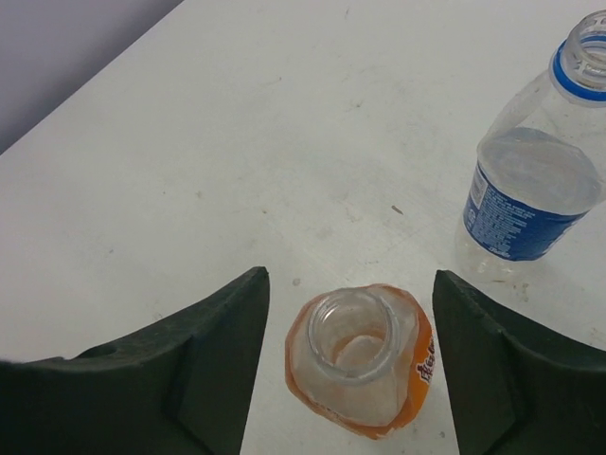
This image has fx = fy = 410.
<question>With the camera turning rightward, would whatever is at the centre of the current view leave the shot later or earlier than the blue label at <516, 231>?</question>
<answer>earlier</answer>
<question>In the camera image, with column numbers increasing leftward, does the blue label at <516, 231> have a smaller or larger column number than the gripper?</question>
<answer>smaller</answer>
